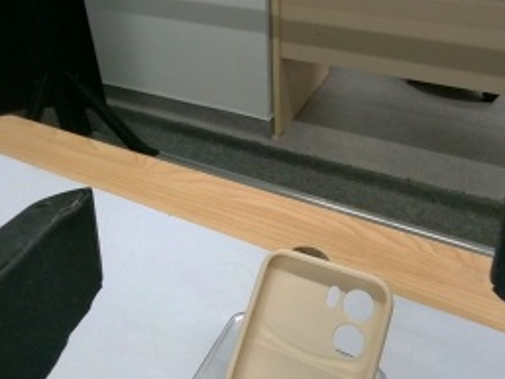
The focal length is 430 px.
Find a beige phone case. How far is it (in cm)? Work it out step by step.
Position in the image: (303, 364)
Endpoints: (243, 326), (375, 365)
Size in pixels = √((375 - 243)² + (365 - 326)²) = 138 px
Actual size ≈ 7.9 cm
Depth = focal length · actual size / size in pixels = 430 · 7.9 / 138 = 24.6 cm
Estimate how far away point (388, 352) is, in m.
0.323
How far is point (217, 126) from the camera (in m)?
1.792
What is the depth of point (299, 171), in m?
1.539
